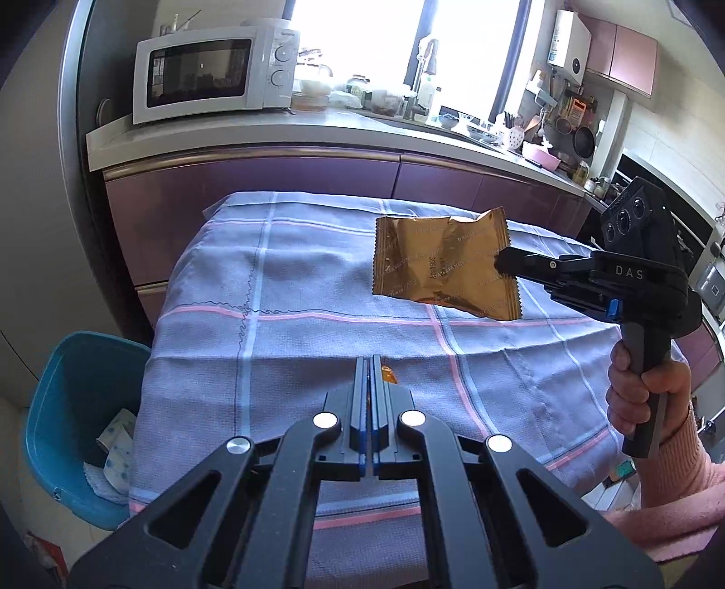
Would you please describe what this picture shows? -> A hand holds a black gripper tool grasping a crinkled gold packet above a table with a blue checked cloth, with a white microwave on a counter and a window behind it.
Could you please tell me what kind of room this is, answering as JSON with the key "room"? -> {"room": "kitchen"}
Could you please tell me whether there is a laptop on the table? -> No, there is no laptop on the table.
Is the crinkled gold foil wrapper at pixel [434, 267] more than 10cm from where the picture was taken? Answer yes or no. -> Yes.
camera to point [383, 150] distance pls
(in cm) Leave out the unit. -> 63.5
